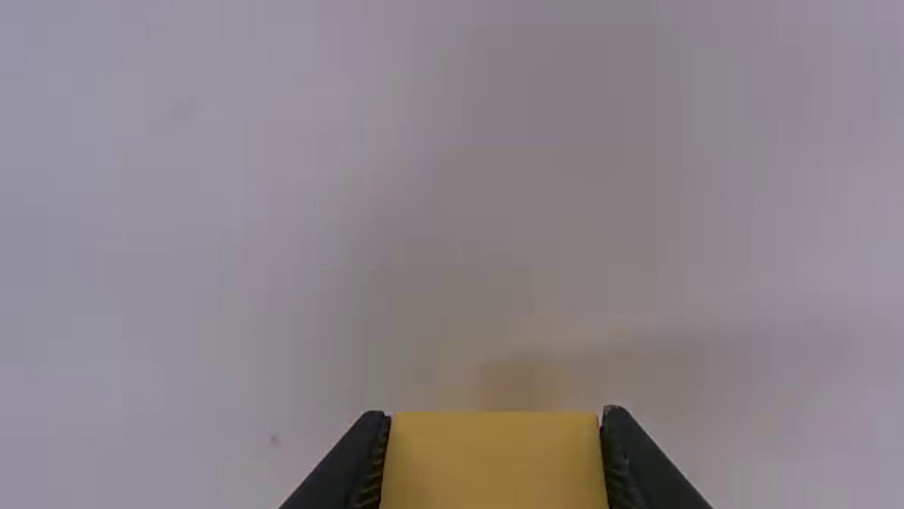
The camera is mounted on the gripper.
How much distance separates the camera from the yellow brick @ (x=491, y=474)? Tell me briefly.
Maybe 3in.
